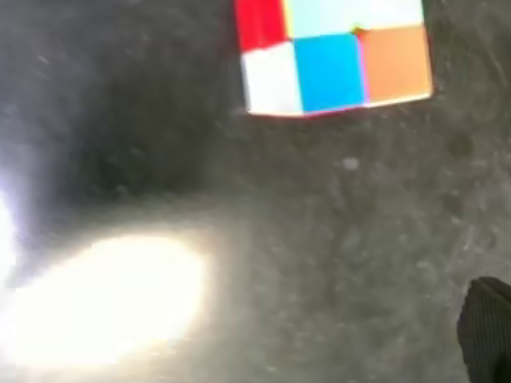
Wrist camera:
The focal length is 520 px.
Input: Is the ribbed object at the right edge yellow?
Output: No, it's black.
Input: which way to nudge the arm for the puzzle cube at (334,34), left or right
Output: Looks like right.
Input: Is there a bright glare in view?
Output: Yes, at the lower left.
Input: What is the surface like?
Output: It is a dark grey, speckled surface that reflects light.
Input: Say whether I should move up or down, in my camera's view, to point at the puzzle cube at (334,34).
Output: The answer is up.
